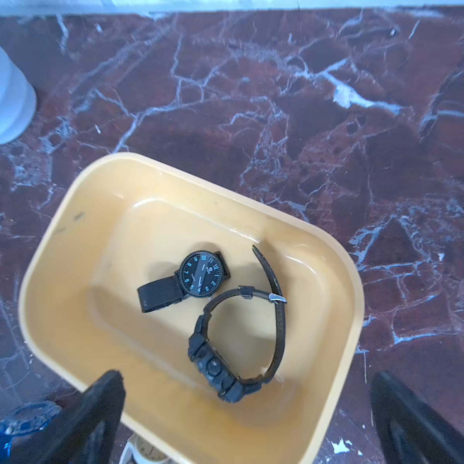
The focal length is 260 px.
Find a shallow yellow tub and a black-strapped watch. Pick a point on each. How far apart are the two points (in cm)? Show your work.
Shallow yellow tub: at (139, 213), depth: about 27.4 cm
Black-strapped watch: at (231, 387), depth: about 18.4 cm
Difference in the image plane: about 15.8 cm
Depth difference = 27.4 - 18.4 = 9.0 cm
Total distance = sqrt(difference in the image plane^2 + depth difference^2) = sqrt(15.8^2 + 9.0^2) = 18.2 cm
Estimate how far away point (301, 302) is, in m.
0.23
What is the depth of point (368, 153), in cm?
24.8
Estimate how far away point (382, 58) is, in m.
0.27
